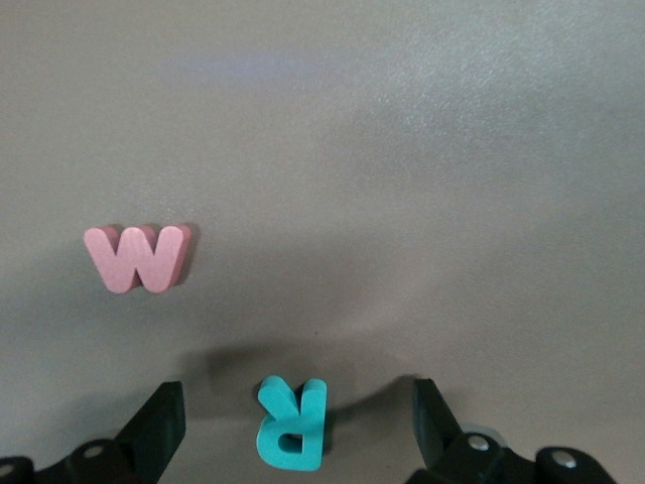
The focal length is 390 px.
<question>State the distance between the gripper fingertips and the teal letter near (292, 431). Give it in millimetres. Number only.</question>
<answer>21</answer>
